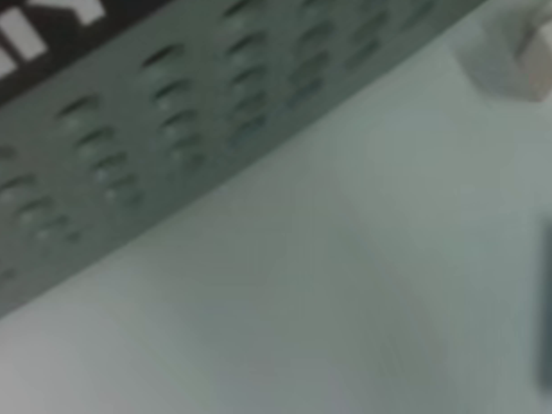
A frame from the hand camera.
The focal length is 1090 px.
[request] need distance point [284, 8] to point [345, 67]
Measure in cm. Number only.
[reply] 4.3
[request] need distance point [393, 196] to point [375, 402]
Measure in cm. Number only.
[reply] 3.7
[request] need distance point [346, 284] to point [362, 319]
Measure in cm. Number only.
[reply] 0.7
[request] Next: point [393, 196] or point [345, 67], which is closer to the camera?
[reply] point [345, 67]
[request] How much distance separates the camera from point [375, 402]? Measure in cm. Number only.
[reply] 18.8
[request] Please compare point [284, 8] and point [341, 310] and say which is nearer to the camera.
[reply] point [284, 8]
